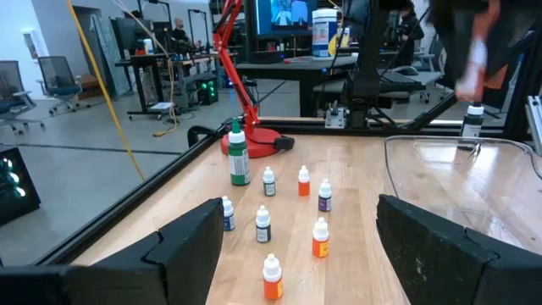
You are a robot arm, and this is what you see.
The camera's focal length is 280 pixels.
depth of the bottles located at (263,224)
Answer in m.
0.339 m
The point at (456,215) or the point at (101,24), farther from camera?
the point at (101,24)
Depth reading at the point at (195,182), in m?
0.505 m
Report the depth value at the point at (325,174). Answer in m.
0.510 m
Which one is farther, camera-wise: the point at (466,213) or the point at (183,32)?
the point at (183,32)
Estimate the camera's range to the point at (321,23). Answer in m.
1.184 m
